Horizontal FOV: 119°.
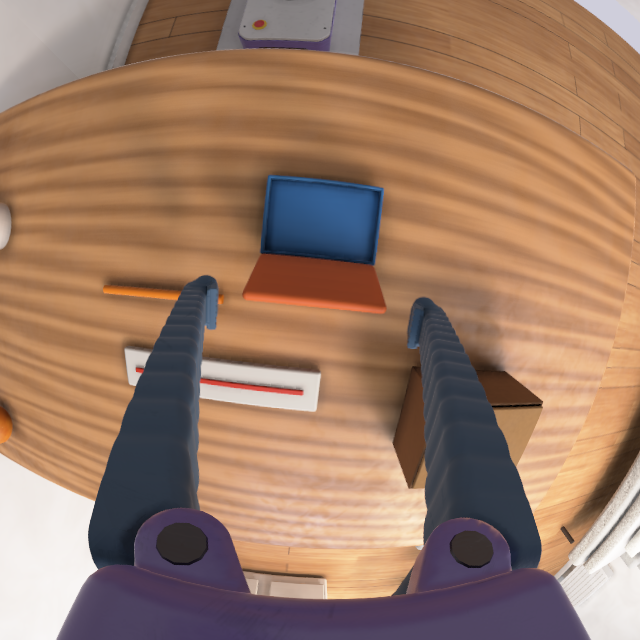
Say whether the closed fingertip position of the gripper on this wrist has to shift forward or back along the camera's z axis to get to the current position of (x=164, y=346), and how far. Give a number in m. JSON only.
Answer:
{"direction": "back", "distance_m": 0.174}

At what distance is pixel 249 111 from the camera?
306 mm

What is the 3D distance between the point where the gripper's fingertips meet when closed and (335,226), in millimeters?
101

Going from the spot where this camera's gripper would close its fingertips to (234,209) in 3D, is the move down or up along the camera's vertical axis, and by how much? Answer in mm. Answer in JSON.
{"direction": "up", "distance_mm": 119}

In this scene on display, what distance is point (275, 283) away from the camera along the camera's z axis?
0.912 feet

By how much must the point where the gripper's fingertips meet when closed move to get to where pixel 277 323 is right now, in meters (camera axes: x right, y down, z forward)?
(-0.047, 0.016, 0.074)

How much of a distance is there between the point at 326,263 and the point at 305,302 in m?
0.078

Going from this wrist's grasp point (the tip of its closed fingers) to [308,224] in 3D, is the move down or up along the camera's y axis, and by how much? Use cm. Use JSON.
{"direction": "up", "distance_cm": 9.5}

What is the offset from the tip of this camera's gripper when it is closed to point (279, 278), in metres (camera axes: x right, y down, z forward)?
(-0.033, -0.027, -0.016)

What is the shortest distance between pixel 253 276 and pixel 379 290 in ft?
0.396

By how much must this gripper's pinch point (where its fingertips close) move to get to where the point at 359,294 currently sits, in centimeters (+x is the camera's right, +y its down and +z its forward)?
(4.2, -1.1, -2.5)

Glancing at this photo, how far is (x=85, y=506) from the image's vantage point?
37.97 inches

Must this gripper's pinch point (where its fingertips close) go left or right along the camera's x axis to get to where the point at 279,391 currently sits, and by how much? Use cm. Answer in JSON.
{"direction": "left", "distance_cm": 4.6}

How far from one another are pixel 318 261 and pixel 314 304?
0.260 ft

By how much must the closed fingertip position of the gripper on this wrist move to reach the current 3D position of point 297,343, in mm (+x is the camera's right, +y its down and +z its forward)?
(-23, 41, 81)

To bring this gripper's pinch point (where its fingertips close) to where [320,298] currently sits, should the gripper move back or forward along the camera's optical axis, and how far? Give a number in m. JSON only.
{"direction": "back", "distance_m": 0.037}

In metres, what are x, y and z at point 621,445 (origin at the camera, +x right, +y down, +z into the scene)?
(2.437, 1.014, 1.468)

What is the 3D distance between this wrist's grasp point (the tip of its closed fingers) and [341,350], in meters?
0.104

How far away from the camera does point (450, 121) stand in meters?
0.311

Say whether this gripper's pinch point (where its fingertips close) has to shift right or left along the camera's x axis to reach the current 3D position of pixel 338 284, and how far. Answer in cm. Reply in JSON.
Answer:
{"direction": "right", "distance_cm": 2.3}
